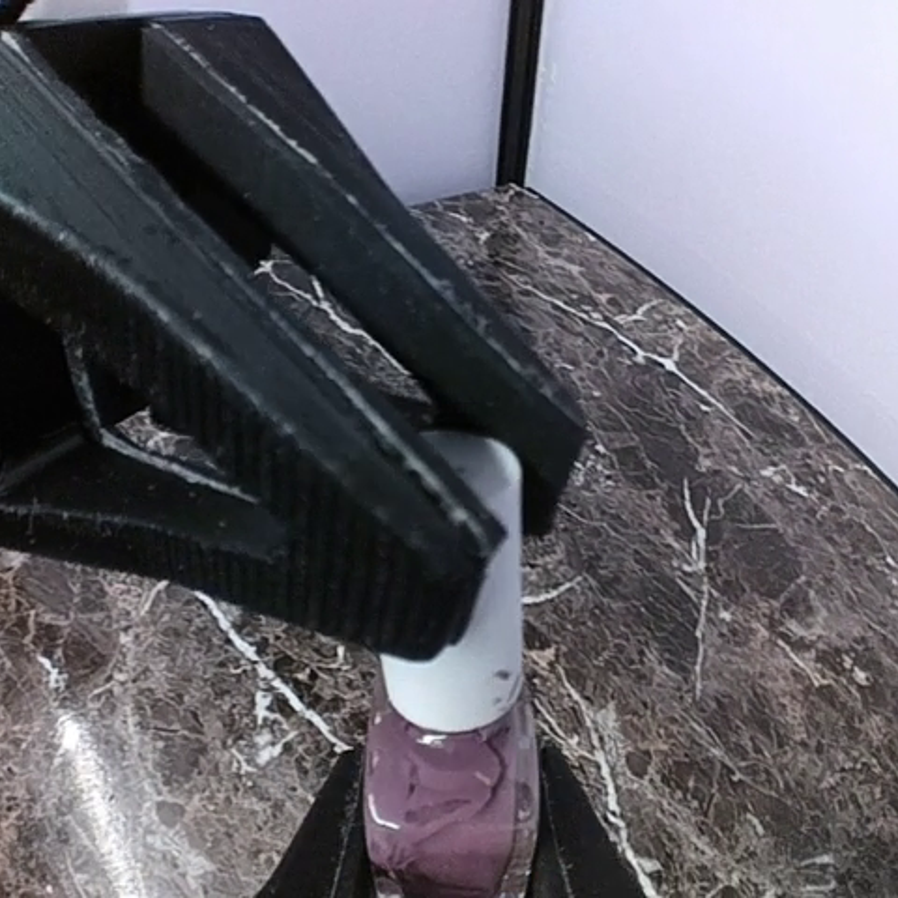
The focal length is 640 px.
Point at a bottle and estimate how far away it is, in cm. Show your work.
Location: (449, 747)
Endpoints: (382, 665), (521, 665)
Size in pixels = 521 − 382 = 139 px
Physical size ≈ 1.6 cm
Depth = focal length × physical size / size in pixels = 640 × 1.6 / 139 = 7.4 cm
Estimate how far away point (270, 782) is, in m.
0.304
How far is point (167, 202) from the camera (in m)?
0.047
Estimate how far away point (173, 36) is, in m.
0.061
